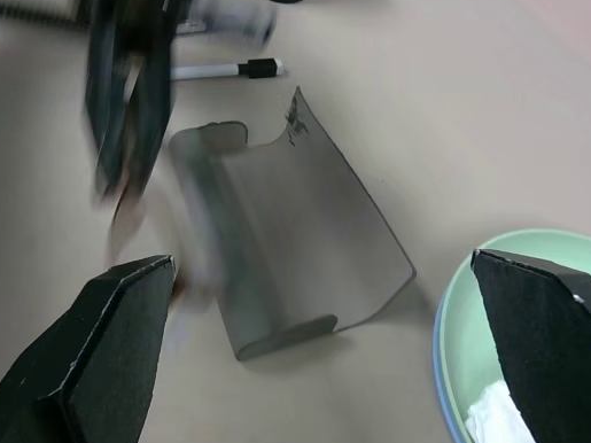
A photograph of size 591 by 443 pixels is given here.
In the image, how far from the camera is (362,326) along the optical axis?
25.7 centimetres

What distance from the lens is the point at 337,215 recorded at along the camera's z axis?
0.984ft

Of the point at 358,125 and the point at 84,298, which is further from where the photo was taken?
the point at 358,125

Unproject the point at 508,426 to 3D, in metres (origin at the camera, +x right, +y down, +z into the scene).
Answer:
(0.110, 0.106, 0.237)

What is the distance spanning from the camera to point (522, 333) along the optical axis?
0.09 metres

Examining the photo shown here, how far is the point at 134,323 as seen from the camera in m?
0.08

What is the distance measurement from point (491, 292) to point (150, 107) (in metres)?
0.14

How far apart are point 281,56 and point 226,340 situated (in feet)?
0.84

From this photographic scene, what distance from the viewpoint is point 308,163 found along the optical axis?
32.4cm

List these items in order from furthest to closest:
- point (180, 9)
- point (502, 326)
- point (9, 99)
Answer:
point (9, 99), point (180, 9), point (502, 326)

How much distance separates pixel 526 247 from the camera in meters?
0.29

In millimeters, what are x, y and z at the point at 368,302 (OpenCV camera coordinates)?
(42, 47, 263)

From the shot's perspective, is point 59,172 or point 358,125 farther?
point 358,125

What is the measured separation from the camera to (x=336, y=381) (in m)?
0.24

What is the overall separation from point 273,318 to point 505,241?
153 millimetres

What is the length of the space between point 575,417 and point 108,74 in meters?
0.17

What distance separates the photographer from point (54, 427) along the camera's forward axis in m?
0.06
